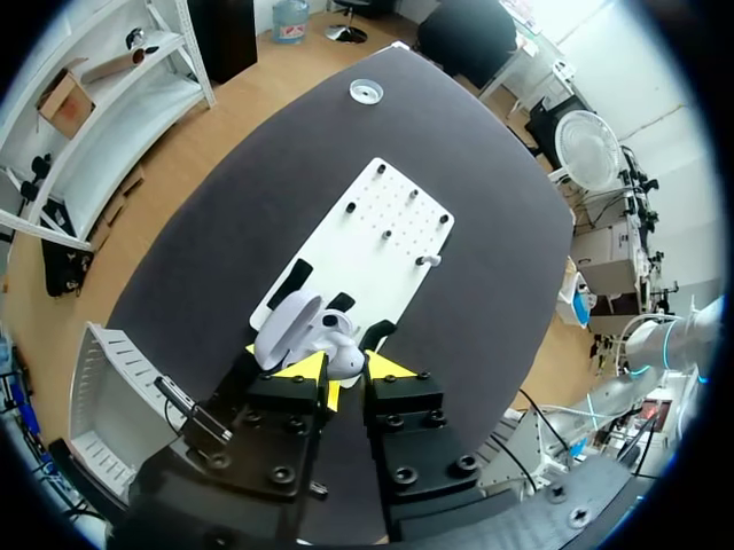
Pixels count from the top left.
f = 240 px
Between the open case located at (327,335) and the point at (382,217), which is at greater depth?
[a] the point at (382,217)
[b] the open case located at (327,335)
a
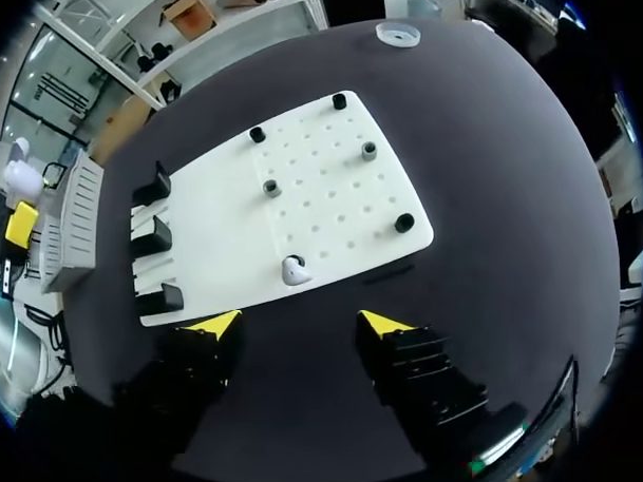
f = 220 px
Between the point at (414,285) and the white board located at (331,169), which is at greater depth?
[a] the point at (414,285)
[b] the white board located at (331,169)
b
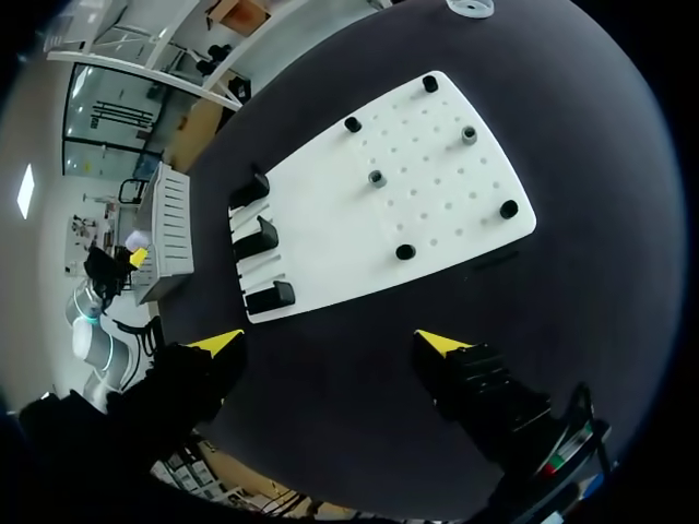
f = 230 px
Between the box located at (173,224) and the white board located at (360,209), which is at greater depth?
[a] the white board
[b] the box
b
